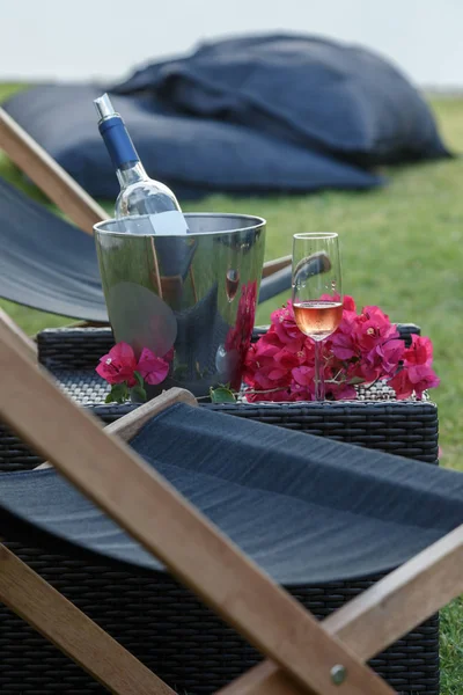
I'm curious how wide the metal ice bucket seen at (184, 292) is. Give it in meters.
0.204m

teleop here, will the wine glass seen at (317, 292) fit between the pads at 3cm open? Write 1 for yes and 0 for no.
0

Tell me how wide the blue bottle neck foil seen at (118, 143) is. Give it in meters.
0.030m

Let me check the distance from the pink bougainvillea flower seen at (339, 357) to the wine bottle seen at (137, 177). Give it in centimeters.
33.6cm

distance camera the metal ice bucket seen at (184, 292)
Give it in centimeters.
187.5cm

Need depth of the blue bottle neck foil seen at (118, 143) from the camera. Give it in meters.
1.980m

